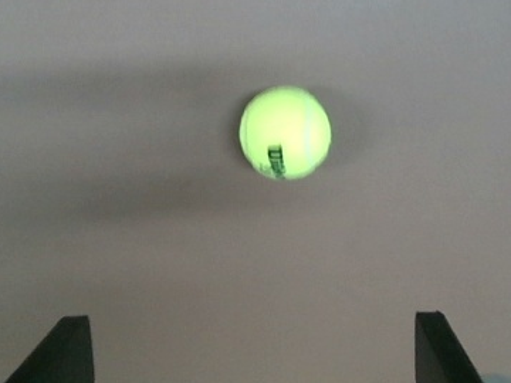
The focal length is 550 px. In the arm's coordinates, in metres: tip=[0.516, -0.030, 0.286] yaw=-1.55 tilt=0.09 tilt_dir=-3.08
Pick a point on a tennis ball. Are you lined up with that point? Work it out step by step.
Tennis ball: at (284, 128)
Where the gripper would land: (269, 141)
Gap right in the image ≈ 0.011 m
Gap up in the image ≈ 0.009 m
Image right, in the arm's axes = (cos(yaw), sin(yaw)) = (cos(-1.55), sin(-1.55)) = (0.021, -1.000)
Image up, in the arm's axes = (-sin(yaw), cos(yaw)) = (1.000, 0.021)
Move = gap right × image right + gap up × image up = 0.011 × (0.021, -1.000) + 0.009 × (1.000, 0.021) = (0.009, -0.011) m
New position = tip + move = (0.516, -0.030) + (0.009, -0.011) = (0.525, -0.041) m
Length of the move = √(0.009² + (-0.011)²) = 0.014 m
Lined up (within 0.02 m)? 0.014 < 0.02, so yes
